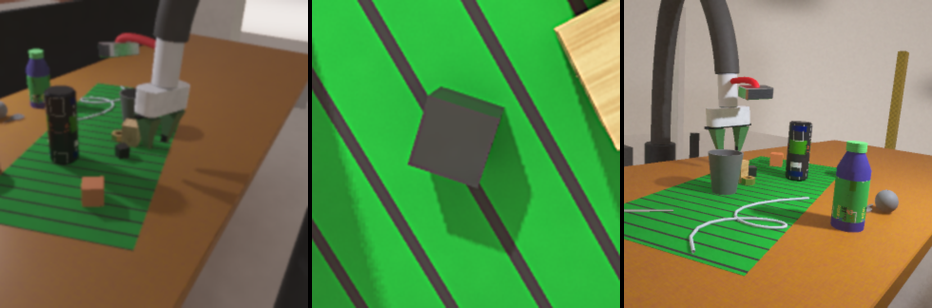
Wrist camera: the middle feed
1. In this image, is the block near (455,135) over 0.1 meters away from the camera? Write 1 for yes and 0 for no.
1
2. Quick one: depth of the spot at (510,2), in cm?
About 17.1 centimeters from the camera.
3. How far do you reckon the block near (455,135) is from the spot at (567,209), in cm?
Somewhere around 4.9 centimeters.
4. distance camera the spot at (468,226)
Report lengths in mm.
Its depth is about 190 millimeters.
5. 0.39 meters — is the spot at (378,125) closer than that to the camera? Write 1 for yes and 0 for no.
1
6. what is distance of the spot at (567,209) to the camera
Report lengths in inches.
The camera is 7.2 inches from the spot at (567,209).
